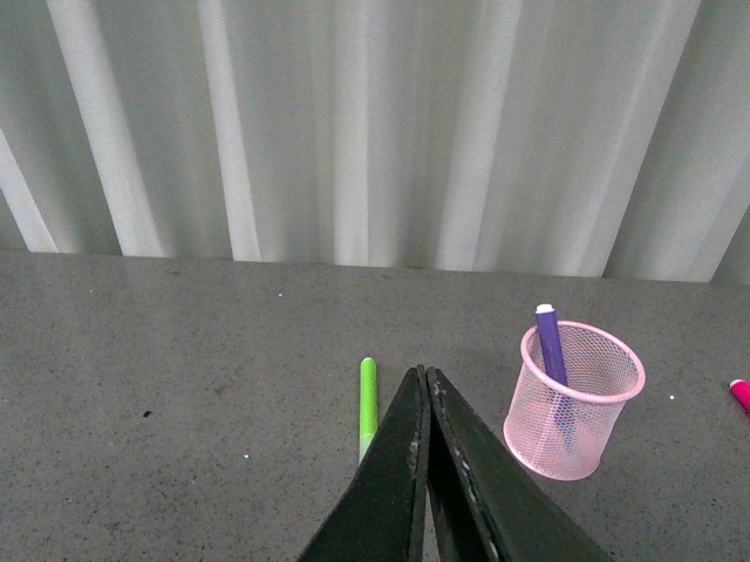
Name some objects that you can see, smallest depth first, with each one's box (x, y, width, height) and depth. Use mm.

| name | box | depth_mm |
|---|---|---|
| pink mesh cup | [504, 321, 142, 159] | 351 |
| purple marker | [536, 303, 32, 83] | 373 |
| green marker | [359, 357, 20, 105] | 450 |
| pink marker | [730, 379, 20, 33] | 464 |

